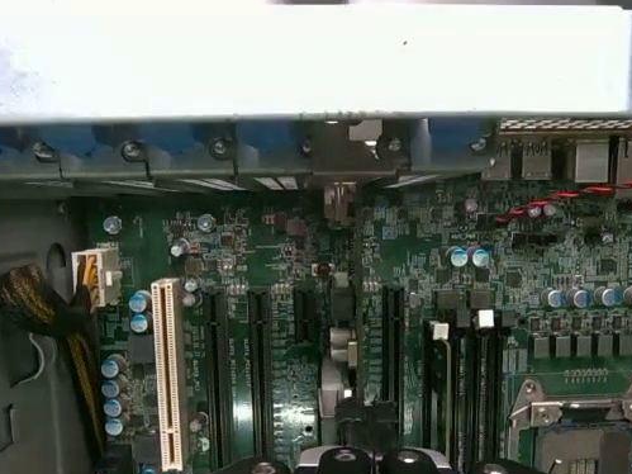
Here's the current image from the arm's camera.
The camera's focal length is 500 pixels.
Looking at the spot at (55, 344) and the spot at (461, 199), the camera sits closer to the spot at (55, 344).
Looking at the spot at (340, 104) and the spot at (550, 440), the camera sits closer to the spot at (340, 104).
Looking at the spot at (91, 133) and the spot at (166, 279), the camera sits closer to the spot at (91, 133).
Seen from the camera, the spot at (485, 406) lies at a depth of 9.1 inches.
The segment joining the spot at (550, 440) and the spot at (91, 133) has a length of 9.3 inches.
